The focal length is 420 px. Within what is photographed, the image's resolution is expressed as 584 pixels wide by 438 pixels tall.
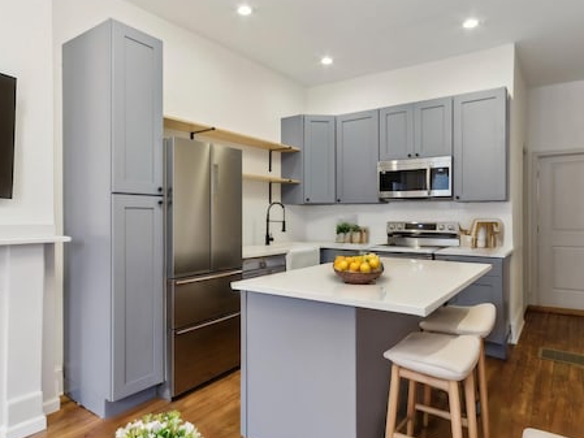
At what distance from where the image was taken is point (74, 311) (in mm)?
2746

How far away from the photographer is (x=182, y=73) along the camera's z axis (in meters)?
3.77

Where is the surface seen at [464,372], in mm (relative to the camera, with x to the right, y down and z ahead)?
(669, 598, 1650)

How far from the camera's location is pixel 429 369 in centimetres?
169

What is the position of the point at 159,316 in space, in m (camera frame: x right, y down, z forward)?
(-0.90, 0.66, 2.79)

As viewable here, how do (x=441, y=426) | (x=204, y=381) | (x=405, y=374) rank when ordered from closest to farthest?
1. (x=405, y=374)
2. (x=441, y=426)
3. (x=204, y=381)

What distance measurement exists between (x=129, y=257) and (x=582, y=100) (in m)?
5.64

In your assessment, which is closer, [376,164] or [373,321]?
[373,321]

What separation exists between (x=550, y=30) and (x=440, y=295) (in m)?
3.43

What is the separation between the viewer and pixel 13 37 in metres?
2.33

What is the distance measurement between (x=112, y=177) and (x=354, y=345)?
1.74m

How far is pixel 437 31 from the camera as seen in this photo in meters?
3.94

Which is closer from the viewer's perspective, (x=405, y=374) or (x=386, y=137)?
(x=405, y=374)

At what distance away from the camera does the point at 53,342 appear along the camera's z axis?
2671 mm

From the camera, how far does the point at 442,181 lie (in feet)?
14.1

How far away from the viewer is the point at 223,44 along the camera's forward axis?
4.17 metres

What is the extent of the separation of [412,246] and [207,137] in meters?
2.45

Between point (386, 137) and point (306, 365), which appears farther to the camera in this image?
point (386, 137)

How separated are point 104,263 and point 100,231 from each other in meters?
0.20

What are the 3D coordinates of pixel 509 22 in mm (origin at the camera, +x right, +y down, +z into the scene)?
(1827, -1649, 3782)

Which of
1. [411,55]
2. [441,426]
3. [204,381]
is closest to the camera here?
[441,426]

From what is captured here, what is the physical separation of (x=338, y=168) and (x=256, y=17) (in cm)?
192

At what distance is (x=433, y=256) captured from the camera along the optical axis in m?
4.01
